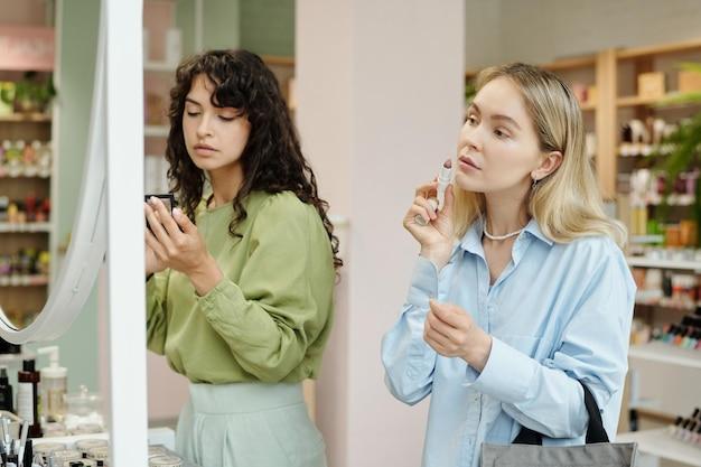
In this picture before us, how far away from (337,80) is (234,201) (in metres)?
1.70

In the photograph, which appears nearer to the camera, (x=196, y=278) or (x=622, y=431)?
(x=196, y=278)

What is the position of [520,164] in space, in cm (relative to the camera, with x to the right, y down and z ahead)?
(31, -13, 195)

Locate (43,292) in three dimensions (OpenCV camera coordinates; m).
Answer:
(-2.37, 0.46, 8.27)

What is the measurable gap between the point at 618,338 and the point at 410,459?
2.36 metres

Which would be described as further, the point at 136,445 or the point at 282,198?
the point at 282,198

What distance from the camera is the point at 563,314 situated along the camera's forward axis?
6.26ft

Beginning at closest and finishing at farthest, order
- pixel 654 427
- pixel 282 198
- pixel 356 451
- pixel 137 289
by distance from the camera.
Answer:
pixel 137 289 < pixel 282 198 < pixel 356 451 < pixel 654 427

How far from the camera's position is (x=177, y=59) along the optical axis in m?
7.60

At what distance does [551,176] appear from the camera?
78.5 inches

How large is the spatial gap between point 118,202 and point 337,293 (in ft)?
9.27

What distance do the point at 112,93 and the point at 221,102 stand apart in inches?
42.7

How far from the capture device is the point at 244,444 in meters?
2.36

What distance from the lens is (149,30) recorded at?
25.6 ft

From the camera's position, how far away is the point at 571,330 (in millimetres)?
1868

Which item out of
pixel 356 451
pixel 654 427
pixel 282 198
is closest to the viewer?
pixel 282 198

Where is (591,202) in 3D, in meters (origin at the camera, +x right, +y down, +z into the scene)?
(0.45, -0.06, 1.98)

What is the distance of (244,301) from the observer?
2215 millimetres

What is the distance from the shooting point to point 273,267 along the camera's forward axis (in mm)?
2309

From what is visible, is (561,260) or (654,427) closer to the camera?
(561,260)

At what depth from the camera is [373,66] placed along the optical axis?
399 cm

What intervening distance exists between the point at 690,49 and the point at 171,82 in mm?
4038

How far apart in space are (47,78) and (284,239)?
6.21 m
